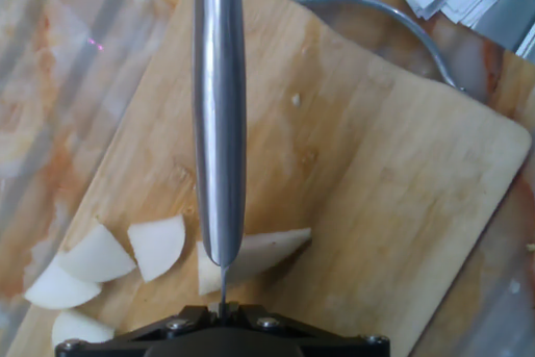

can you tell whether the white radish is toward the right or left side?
left
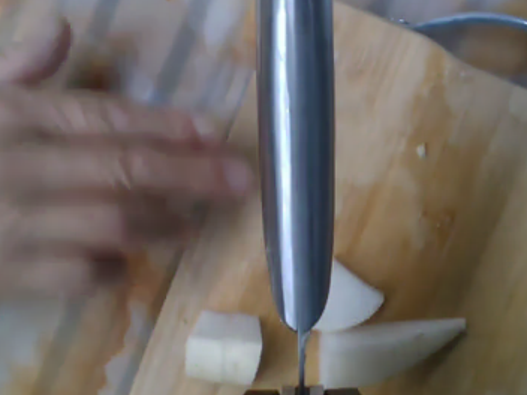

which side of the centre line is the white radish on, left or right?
right
